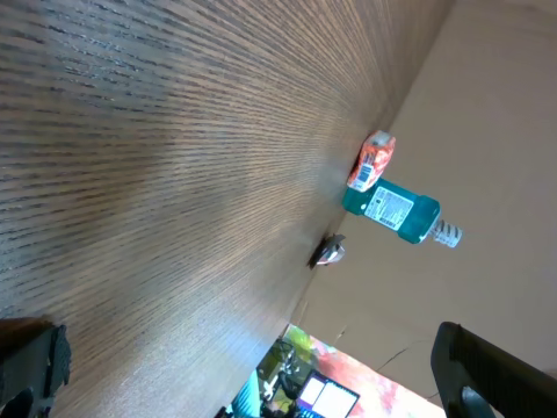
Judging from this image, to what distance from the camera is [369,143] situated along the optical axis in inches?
18.73

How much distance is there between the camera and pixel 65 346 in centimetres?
9.8

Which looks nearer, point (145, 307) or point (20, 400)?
point (20, 400)

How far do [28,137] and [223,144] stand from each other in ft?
0.246

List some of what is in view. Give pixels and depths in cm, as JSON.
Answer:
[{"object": "teal bottle", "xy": [392, 209], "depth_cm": 56.4}, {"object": "orange packet", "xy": [374, 157], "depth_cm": 47.3}]

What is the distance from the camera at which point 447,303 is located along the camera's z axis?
2.526 feet

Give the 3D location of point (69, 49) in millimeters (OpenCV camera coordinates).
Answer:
(-36, -27, 61)

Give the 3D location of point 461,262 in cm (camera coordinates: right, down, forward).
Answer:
(34.8, 10.3, 75.0)

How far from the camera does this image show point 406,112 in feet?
2.420

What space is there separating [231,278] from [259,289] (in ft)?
0.355

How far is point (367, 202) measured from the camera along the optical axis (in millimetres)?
573

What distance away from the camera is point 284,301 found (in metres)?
0.564

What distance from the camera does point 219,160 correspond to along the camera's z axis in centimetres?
13.6

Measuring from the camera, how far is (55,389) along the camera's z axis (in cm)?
9.1

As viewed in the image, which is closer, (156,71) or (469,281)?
(156,71)

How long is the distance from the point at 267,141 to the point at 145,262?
0.263 feet

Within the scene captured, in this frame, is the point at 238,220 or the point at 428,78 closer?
the point at 238,220

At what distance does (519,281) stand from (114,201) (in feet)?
2.641
